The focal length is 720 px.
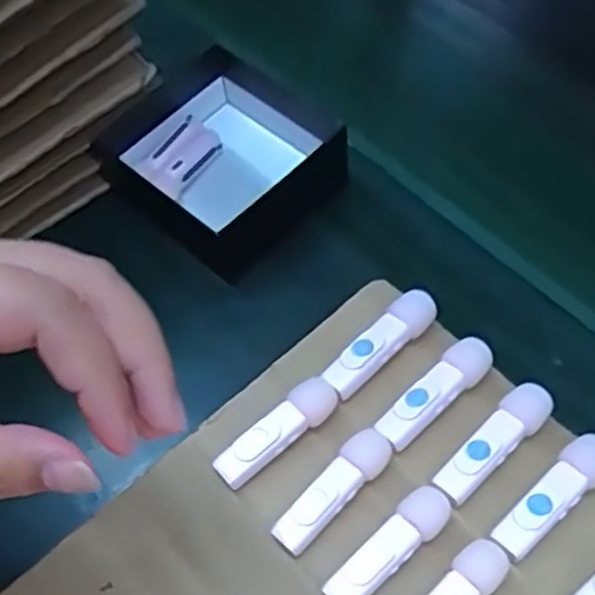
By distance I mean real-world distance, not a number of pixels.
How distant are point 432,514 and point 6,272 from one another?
0.197 meters

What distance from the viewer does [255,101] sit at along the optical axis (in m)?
0.518

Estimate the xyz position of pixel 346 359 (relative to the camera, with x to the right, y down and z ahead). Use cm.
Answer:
(2.2, 3.0, 33.5)

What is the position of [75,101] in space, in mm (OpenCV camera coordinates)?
(-128, -107, 437)

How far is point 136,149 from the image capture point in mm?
473

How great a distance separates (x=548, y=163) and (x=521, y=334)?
50.4 centimetres

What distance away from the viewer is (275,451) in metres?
0.316

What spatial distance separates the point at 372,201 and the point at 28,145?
0.201m

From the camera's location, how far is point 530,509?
0.945 ft

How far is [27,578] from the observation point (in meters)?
0.295

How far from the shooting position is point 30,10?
37.7 centimetres

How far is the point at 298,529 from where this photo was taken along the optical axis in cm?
29.1

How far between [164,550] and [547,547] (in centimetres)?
16.4

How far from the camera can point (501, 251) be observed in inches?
17.56

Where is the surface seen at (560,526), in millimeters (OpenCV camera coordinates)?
(111, 97, 295)

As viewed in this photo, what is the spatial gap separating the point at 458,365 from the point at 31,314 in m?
0.206

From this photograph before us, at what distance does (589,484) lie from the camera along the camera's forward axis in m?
0.295
